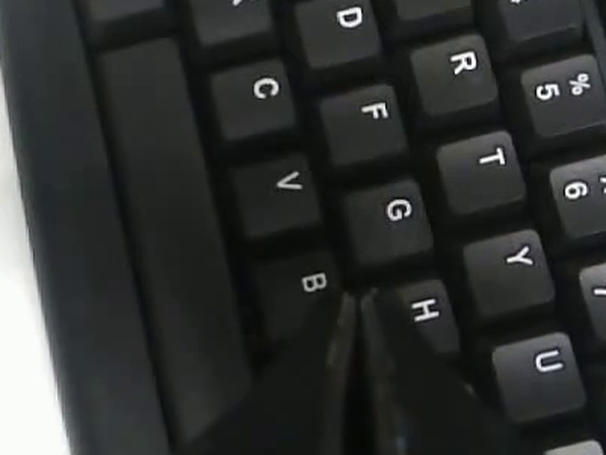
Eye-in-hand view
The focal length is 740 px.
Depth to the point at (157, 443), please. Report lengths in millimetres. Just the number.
141
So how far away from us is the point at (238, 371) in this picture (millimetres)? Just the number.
138
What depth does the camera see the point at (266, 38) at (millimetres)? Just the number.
140
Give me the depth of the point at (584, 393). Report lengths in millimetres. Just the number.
131
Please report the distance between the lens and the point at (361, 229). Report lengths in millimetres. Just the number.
136
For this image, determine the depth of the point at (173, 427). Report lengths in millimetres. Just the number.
141
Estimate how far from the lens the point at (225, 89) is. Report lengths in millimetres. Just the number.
140
